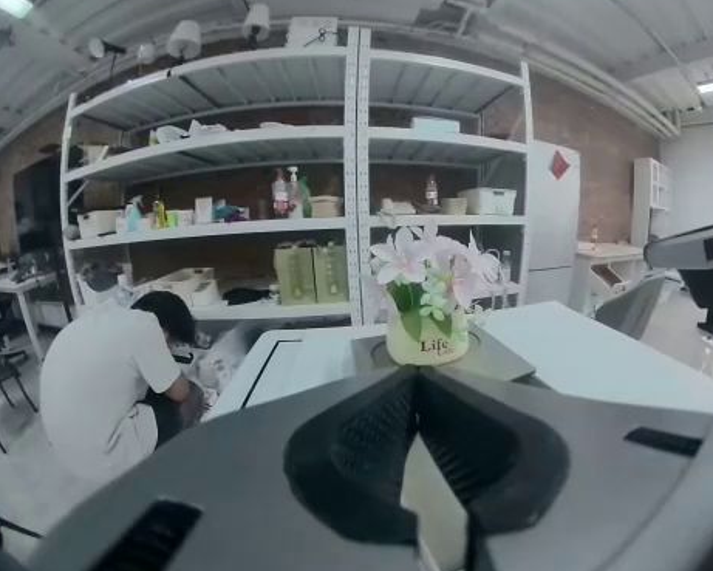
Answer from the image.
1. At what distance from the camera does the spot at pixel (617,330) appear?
0.60 m.
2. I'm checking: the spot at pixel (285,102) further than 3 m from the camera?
Nope.
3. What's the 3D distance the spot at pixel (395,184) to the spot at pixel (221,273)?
1.50 m.
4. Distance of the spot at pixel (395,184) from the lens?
1.62 m.
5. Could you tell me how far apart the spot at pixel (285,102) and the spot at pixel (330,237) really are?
1.02 m.
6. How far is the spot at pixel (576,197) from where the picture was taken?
1.07 m.
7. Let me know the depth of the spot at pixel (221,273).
1.79 m.
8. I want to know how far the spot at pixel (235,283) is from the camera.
1.64 m.
